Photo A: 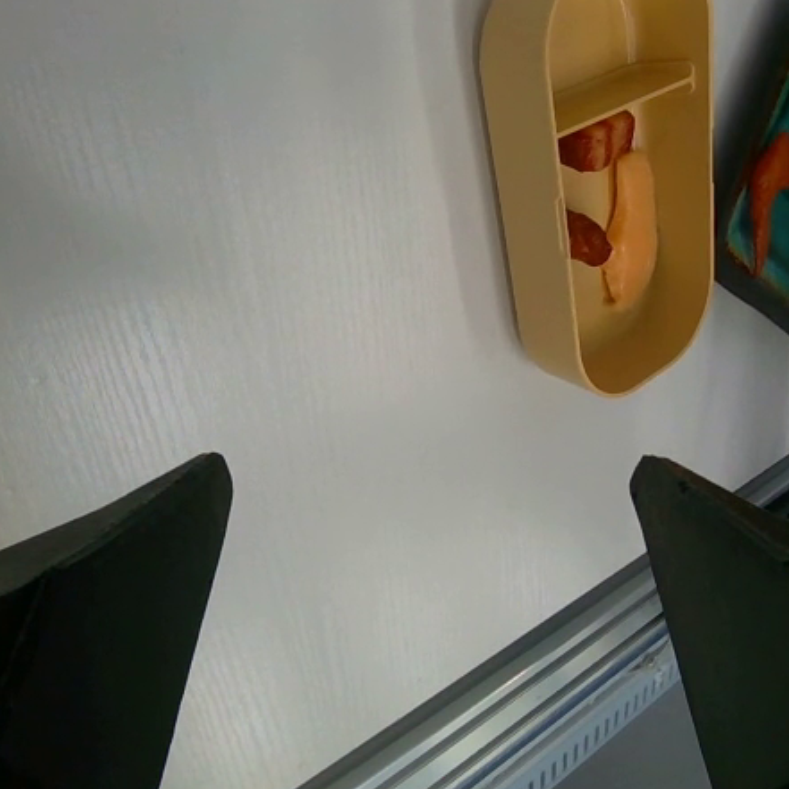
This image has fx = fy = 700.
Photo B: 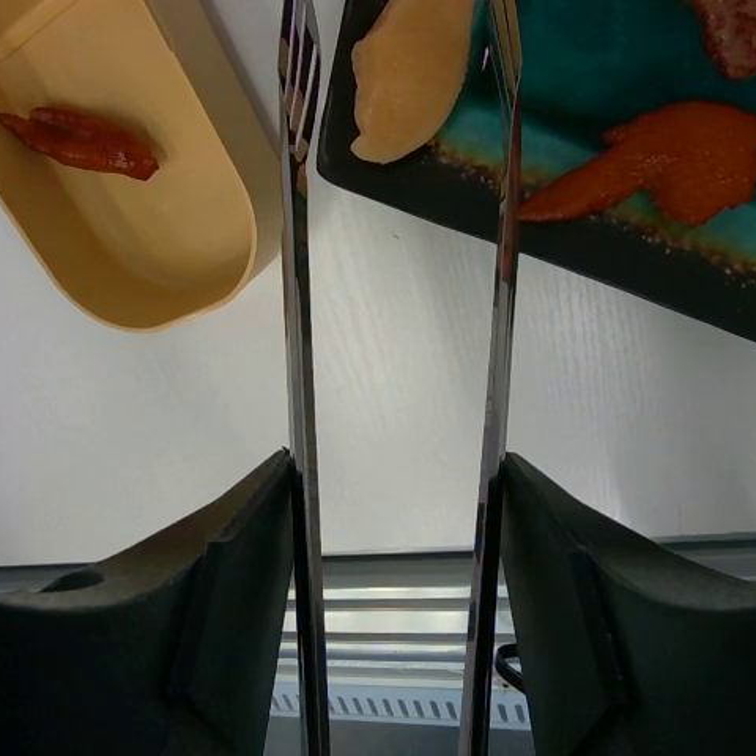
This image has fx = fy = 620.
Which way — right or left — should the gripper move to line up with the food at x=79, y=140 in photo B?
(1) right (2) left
2
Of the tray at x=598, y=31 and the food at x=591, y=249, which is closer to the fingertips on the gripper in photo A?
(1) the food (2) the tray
1
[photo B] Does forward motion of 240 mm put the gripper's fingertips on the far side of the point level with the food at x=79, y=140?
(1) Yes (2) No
1
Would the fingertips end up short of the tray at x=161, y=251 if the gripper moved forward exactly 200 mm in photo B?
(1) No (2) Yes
1
